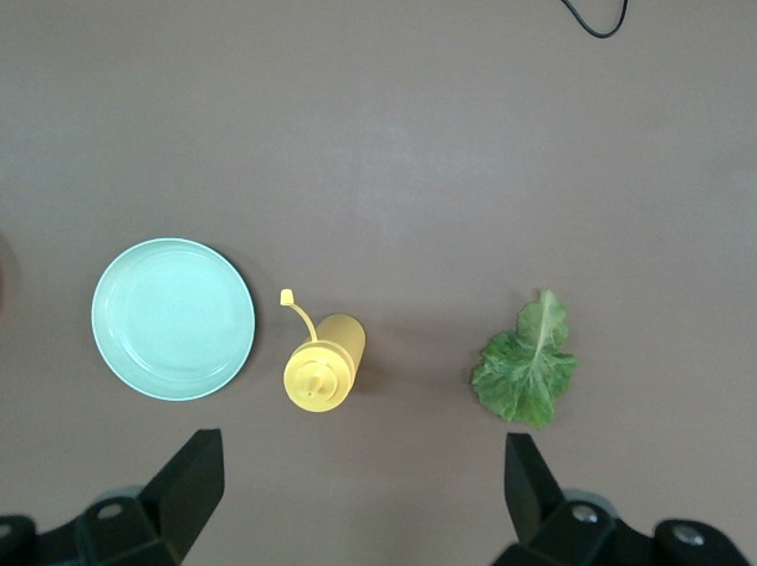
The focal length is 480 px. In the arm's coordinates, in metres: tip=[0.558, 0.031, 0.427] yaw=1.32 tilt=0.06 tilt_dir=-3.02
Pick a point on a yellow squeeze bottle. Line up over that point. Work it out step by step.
Yellow squeeze bottle: pixel (321, 368)
Where the gripper would land: (396, 298)
Error right in the picture: about -0.064 m
Error up in the picture: about -0.042 m
Picture right, in the arm's axes = (cos(yaw), sin(yaw)) = (cos(1.32), sin(1.32)) = (0.248, 0.969)
Picture up, in the arm's axes = (-sin(yaw), cos(yaw)) = (-0.969, 0.248)
Move = error right * picture right + error up * picture up = -0.064 * (0.248, 0.969) + (-0.042) * (-0.969, 0.248) = (0.025, -0.072) m
Target = tip + move = (0.558, 0.031) + (0.025, -0.072) = (0.583, -0.041) m
Distance to move = sqrt(0.025^2 + (-0.072)^2) = 0.076 m
Lined up before the move (within 0.02 m)? 0.076 >= 0.02, so no
